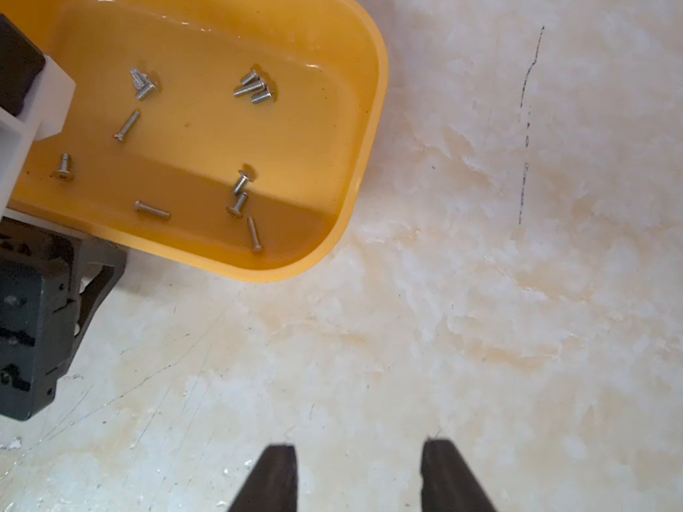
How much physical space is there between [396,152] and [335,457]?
0.632 feet

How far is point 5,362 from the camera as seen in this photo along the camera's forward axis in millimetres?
191

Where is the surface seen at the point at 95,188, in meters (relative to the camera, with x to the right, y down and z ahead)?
(-0.162, -0.042, 0.291)

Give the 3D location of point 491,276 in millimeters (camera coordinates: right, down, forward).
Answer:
(104, 12, 300)

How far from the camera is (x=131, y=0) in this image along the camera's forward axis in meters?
0.300

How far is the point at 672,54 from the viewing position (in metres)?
0.326

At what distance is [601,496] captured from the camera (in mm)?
288

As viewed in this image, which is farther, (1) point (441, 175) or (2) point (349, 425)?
(1) point (441, 175)

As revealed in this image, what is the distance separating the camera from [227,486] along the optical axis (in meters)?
0.279

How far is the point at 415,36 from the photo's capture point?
12.52 inches

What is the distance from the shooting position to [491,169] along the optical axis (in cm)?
30.9

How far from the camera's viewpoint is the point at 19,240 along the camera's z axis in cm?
19.3

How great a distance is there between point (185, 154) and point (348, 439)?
20.5 centimetres

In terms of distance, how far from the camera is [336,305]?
29.4 centimetres

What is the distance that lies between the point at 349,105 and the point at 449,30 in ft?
0.322

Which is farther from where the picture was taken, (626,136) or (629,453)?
(626,136)

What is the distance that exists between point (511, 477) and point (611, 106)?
0.257 m

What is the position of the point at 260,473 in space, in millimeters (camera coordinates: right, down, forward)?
(-15, 38, 86)

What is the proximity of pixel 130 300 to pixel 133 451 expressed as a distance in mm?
86

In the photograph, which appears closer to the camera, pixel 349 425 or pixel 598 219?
pixel 349 425

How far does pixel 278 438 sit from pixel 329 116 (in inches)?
7.94
